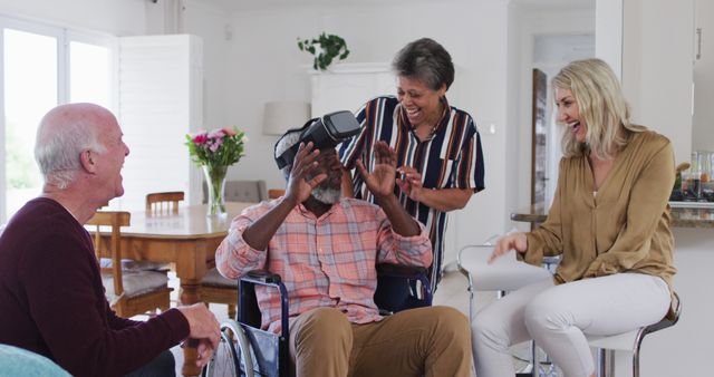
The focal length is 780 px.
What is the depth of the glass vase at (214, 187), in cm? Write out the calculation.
Edge pixels: (215, 165), (213, 216)
Physical size ≈ 27.7 cm
Apparent size = √((215 - 213)² + (216 - 165)²) = 51 px
Depth = focal length × physical size / apparent size = 780 × 27.7 / 51 = 423.6 cm
